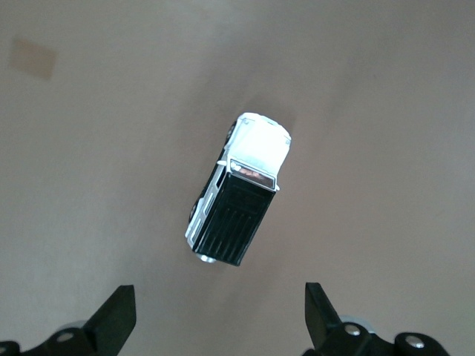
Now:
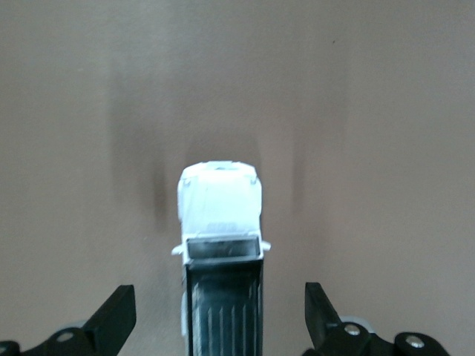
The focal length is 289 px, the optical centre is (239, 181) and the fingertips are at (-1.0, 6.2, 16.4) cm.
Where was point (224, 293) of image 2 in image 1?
[242, 202]
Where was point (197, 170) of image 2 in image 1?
[254, 117]
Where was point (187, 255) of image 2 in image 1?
[229, 168]
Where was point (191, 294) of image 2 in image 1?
[222, 191]
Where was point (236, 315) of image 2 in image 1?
[241, 220]
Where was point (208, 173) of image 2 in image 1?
[262, 122]
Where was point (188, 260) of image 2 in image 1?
[230, 171]
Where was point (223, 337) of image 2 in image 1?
[227, 229]
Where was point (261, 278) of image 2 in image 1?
[268, 206]
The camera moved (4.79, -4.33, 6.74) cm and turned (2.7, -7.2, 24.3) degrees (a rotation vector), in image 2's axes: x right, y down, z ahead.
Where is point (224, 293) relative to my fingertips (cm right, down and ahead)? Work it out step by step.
In image 1: (242, 202)
Lens distortion: small
Corrected for the turn = (242, 202) rotated by (-2.7, 7.2, -24.3) degrees = (289, 205)
Parallax in y = 205 - 293 = -88 px
Pixels from centre = 205 - 181 = 24 px
Depth = (focal length × move down - pixels from centre × move ahead) / parallax = (289 × (-4.33) - 24 × 6.74) / (-88) = (-1251.37 - 161.76) / (-88) = -1413.13 / (-88) = 16.1 cm
Right of the camera = (x - centre x) × depth / focal length = (224 - 239) × 16.1 / 289 = -0.8 cm
Down from the camera = (y - centre y) × depth / focal length = (293 - 181) × 16.1 / 289 = 6.2 cm
From the fingertips = (right, down, depth) - fingertips = (-0.8, 6.2, 16.1) - (-1.0, 6.2, 16.4) = (0.2, 0.0, -0.3) cm
Between the fingers? yes
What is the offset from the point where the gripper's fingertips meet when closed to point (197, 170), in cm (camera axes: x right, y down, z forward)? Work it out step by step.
In image 1: (254, 117)
Lens distortion: small
Corrected for the turn = (254, 117) rotated by (-2.7, 7.2, -24.3) degrees = (264, 122)
Parallax in x = 264 - 197 = 67 px
Pixels from centre = 264 - 239 = 25 px
Depth = (focal length × move right - pixels from centre × move ahead) / parallax = (289 × 4.79 - 25 × 6.74) / 67 = (1384.31 - 168.5) / 67 = 1215.81 / 67 = 18.1 cm
Right of the camera = (x - centre x) × depth / focal length = (197 - 239) × 18.1 / 289 = -2.6 cm
Down from the camera = (y - centre y) × depth / focal length = (170 - 181) × 18.1 / 289 = -0.7 cm
From the fingertips = (right, down, depth) - fingertips = (-2.6, -0.7, 18.1) - (-1.0, 6.2, 16.4) = (-1.6, -6.9, 1.7) cm
Between the fingers? no
